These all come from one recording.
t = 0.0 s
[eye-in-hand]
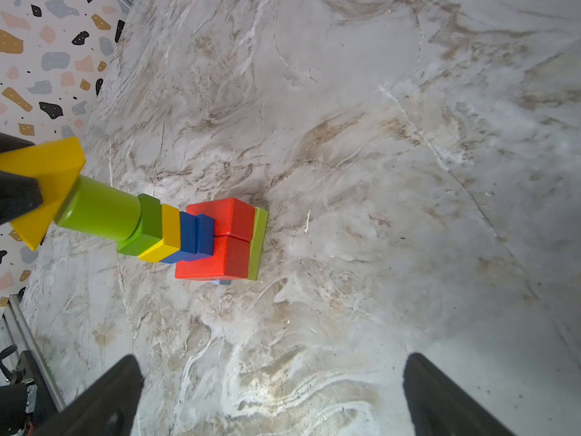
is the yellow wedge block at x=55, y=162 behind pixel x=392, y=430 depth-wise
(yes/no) No.
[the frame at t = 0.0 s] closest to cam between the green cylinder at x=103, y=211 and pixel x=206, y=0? The green cylinder at x=103, y=211.
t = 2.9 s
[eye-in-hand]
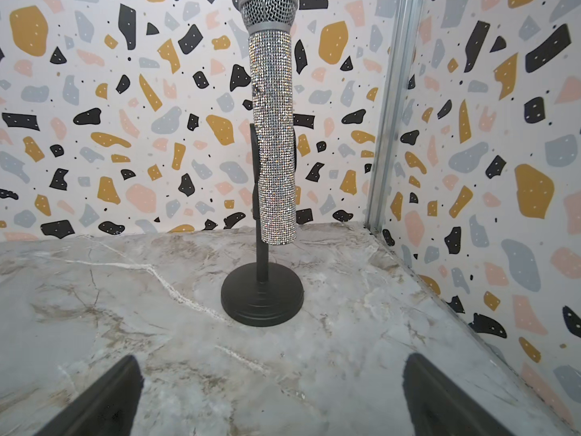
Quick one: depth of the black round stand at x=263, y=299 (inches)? 13.5 in.
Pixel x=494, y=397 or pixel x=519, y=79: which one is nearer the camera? Pixel x=494, y=397.
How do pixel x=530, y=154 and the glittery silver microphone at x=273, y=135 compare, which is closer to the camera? The glittery silver microphone at x=273, y=135.
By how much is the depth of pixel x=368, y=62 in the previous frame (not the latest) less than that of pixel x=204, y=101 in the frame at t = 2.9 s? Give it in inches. 10.1 in.
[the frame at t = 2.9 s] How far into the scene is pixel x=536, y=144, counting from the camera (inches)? 13.0 in.
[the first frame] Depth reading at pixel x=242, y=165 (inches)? 11.3 in.
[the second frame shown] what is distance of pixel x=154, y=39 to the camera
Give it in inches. 17.3 in.
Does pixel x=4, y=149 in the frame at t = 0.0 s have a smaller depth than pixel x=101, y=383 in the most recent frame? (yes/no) No.
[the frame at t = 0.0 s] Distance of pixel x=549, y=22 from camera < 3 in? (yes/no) No.
